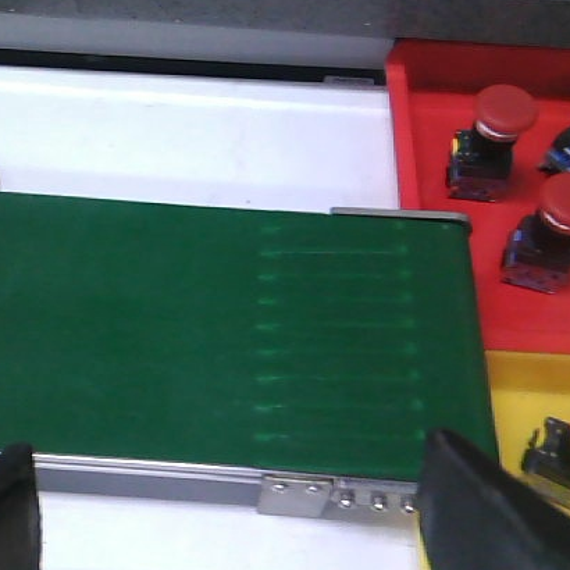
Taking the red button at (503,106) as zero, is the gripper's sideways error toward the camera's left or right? left
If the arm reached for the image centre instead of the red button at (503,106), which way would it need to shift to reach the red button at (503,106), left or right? right
